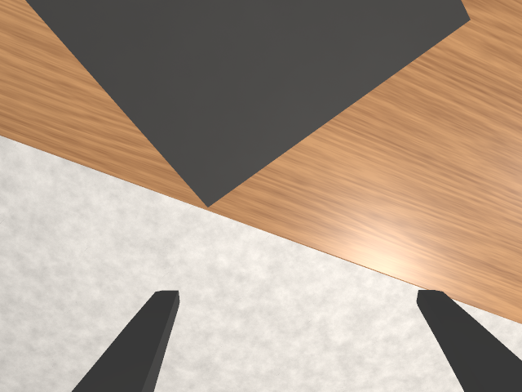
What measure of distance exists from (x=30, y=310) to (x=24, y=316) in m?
0.039

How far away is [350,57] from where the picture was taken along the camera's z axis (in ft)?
0.931

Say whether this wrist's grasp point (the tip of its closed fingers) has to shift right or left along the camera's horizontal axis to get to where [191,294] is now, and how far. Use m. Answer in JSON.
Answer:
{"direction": "left", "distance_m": 0.263}

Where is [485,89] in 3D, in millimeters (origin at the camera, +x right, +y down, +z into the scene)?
(171, -81, 295)

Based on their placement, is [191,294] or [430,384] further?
[430,384]

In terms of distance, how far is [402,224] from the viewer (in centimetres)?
33.8

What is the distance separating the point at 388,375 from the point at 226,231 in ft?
2.981

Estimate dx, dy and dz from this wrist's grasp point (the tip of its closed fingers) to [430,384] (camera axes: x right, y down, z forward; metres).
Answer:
(0.685, 0.740, 1.475)

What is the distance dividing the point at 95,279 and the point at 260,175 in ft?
4.086

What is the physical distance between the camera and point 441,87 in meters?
0.294

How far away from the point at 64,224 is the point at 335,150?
3.993ft

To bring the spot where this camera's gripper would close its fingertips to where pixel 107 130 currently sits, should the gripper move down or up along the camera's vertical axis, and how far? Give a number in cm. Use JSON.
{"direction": "up", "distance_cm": 8.0}

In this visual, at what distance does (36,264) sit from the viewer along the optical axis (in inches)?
52.99

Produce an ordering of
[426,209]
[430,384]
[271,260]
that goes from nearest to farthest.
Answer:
1. [426,209]
2. [271,260]
3. [430,384]

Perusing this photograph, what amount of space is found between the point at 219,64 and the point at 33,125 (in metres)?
0.152

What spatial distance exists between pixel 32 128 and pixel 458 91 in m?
0.328

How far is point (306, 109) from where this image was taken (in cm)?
29.8

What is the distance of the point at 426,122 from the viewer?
0.996ft

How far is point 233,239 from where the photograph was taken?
1320 mm

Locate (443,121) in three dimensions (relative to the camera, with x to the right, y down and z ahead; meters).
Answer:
(0.143, -0.058, 0.304)

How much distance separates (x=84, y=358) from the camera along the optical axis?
1.510m

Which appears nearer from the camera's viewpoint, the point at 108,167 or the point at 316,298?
the point at 108,167

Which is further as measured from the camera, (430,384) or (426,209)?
(430,384)

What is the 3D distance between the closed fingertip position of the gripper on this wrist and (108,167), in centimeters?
24.7

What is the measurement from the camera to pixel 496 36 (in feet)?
0.921

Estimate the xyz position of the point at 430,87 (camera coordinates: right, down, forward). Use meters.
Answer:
(0.128, -0.082, 0.294)

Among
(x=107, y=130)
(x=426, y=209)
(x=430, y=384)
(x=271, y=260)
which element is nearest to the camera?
(x=107, y=130)
